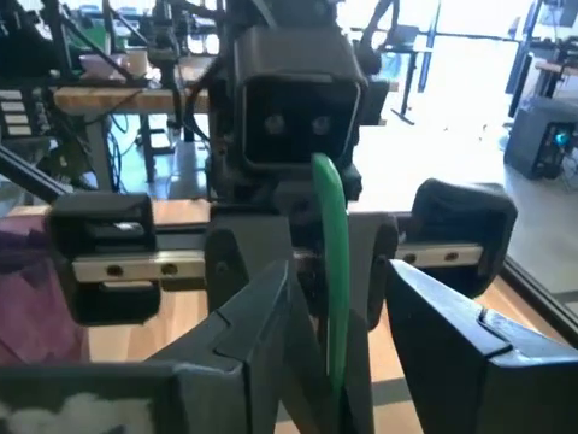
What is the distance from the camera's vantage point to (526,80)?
364.1 centimetres

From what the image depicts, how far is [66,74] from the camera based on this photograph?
146.7 cm

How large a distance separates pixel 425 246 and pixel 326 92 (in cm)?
7.8

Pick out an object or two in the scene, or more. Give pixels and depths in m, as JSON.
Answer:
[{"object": "green handle", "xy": [331, 241], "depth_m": 0.093}]

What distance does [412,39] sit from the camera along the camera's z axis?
401.8cm

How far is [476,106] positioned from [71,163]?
3.99 meters

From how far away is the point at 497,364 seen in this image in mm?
55

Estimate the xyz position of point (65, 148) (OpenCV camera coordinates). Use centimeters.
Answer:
(-85.5, -26.1, 152.9)

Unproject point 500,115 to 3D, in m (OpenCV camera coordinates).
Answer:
(2.188, -1.053, 3.898)

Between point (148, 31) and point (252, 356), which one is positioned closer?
point (252, 356)

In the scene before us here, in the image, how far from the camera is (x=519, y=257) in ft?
6.68

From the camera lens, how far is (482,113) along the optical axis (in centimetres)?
403.9

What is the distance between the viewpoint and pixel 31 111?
145.1 centimetres

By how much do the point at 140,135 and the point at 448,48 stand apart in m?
3.33

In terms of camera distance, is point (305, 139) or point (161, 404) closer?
point (161, 404)

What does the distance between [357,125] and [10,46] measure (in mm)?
1791

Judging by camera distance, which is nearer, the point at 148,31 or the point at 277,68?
the point at 277,68

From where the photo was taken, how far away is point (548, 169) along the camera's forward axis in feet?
9.67
